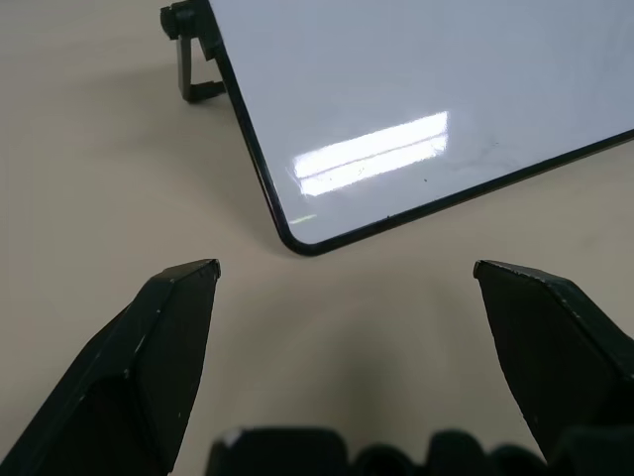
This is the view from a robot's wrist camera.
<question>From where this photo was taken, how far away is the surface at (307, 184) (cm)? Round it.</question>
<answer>Close to 16 cm.</answer>
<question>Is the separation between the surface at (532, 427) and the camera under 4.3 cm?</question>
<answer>no</answer>
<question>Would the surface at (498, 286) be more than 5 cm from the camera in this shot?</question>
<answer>yes</answer>
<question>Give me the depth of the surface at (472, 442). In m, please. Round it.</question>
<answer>Estimated at 0.06 m.</answer>
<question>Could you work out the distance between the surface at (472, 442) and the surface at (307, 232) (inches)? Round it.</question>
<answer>I'd say 4 in.</answer>
